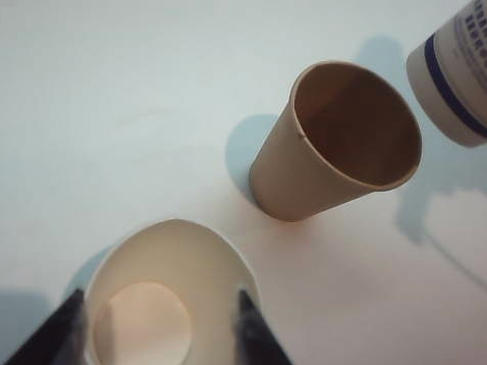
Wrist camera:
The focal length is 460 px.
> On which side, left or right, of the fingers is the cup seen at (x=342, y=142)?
right
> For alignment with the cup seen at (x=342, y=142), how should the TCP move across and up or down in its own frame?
9.6 cm to the right, 7.5 cm down.
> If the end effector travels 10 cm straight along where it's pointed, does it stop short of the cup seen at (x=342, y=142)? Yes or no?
Yes.
